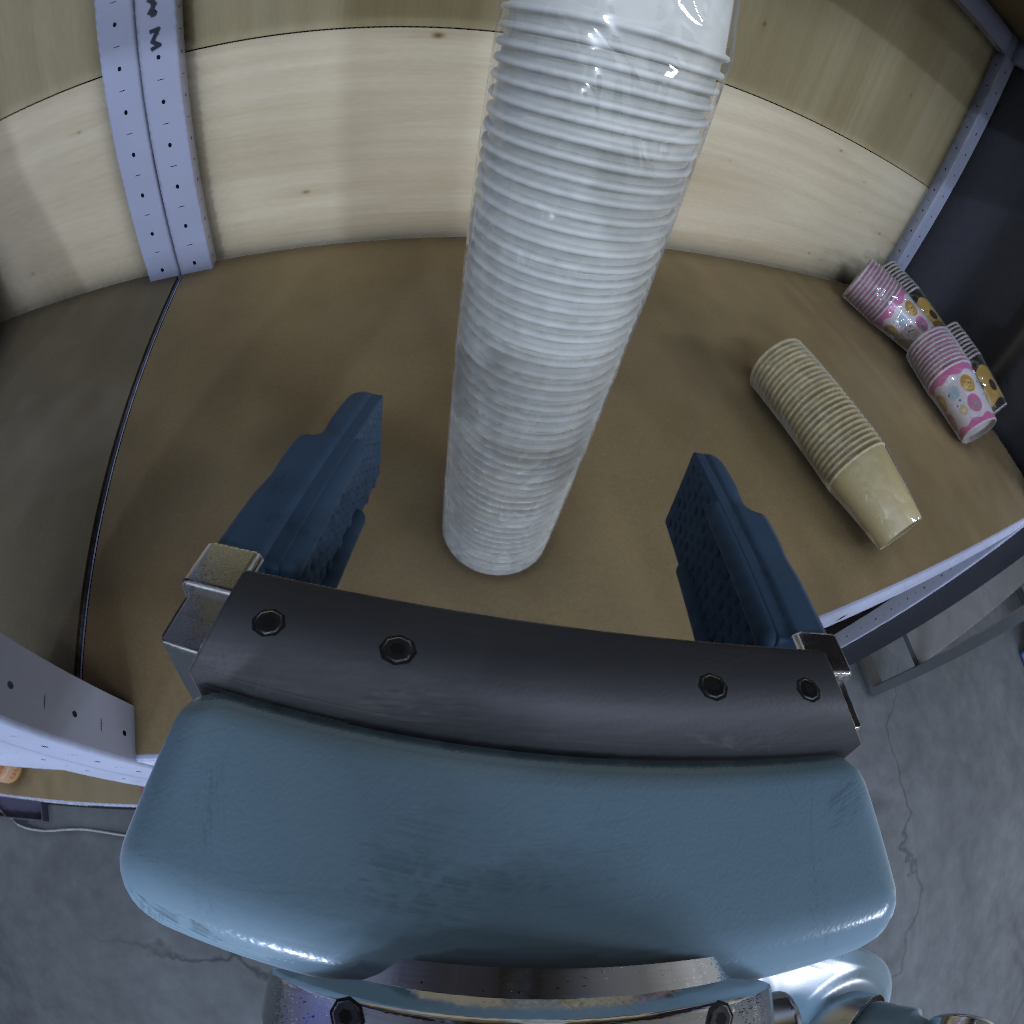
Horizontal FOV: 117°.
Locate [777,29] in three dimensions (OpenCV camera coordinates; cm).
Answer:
(32.2, -58.5, 34.4)

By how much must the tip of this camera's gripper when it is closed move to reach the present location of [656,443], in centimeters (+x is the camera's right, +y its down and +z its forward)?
(11.2, -4.1, 24.6)

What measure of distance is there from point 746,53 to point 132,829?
751 mm

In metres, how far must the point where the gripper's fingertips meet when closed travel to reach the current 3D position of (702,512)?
0.053

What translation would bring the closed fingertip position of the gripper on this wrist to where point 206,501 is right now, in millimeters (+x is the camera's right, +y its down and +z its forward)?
(-220, 8, 154)

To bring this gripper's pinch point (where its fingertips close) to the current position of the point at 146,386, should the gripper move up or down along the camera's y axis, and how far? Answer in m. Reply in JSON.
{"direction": "up", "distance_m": 0.096}

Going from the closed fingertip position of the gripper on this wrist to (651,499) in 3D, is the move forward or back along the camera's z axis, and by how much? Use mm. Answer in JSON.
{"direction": "forward", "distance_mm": 213}

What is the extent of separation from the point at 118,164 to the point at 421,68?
34.2 cm

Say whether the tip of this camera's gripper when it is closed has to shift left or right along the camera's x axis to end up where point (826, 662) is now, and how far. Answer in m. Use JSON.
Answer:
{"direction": "right", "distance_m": 0.046}

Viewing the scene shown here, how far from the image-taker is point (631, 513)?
355 millimetres

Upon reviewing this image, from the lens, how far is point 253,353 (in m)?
0.392

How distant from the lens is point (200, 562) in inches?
2.95

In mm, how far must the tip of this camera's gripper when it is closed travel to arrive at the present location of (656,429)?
285

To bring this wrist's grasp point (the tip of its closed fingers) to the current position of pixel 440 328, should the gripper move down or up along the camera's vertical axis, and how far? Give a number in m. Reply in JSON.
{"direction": "up", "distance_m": 0.154}

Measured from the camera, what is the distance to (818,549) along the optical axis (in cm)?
36.5

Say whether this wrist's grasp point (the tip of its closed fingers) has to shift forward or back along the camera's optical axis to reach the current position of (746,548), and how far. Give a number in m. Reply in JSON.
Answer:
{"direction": "back", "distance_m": 0.042}

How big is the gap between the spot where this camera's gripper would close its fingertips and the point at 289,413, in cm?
28.1

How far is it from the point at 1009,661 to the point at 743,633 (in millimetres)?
2448

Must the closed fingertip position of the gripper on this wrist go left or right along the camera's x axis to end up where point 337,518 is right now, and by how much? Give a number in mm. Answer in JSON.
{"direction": "left", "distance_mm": 48}

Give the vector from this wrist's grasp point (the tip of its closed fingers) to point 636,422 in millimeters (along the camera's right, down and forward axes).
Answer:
(98, -59, 256)
